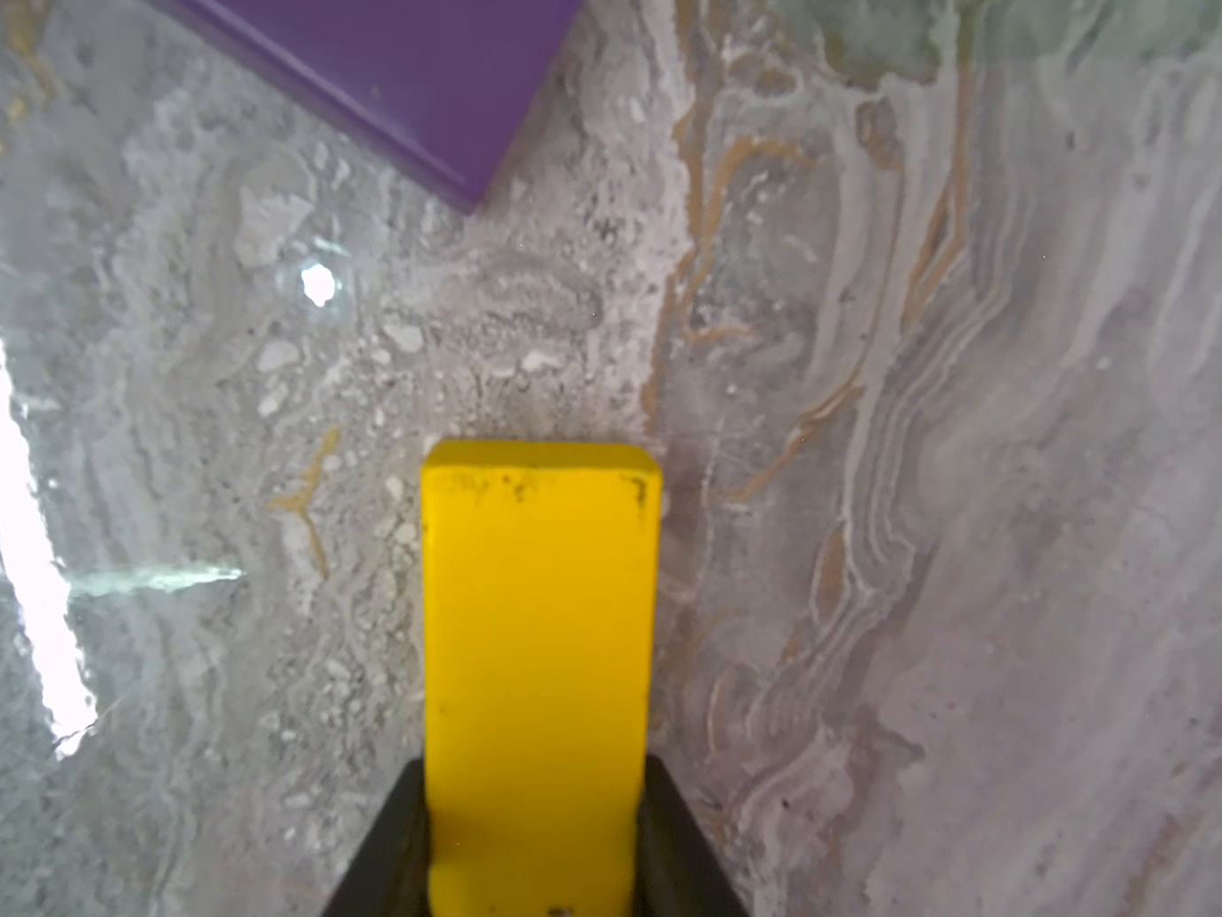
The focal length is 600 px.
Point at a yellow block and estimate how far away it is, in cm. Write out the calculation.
Position in the image: (540, 516)
Edge pixels: (426, 719), (646, 719)
Apparent size = 646 − 426 = 220 px
True size ≈ 2.9 cm
Depth = focal length × true size ÷ apparent size = 600 × 2.9 ÷ 220 = 7.9 cm
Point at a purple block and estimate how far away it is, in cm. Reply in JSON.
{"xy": [403, 26], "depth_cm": 6.3}
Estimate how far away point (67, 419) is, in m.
0.078
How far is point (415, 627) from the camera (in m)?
0.092
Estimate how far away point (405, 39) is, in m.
0.064
